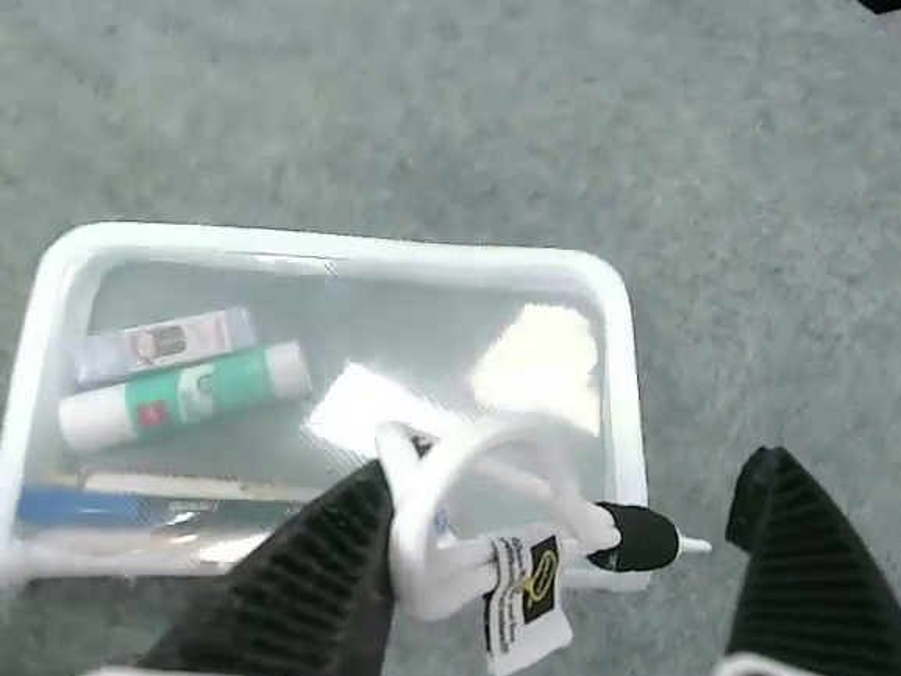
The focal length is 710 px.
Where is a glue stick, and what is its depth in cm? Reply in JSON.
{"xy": [127, 412], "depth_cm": 24.8}
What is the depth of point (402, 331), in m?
0.278
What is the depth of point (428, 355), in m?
0.278
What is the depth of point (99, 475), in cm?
24.3
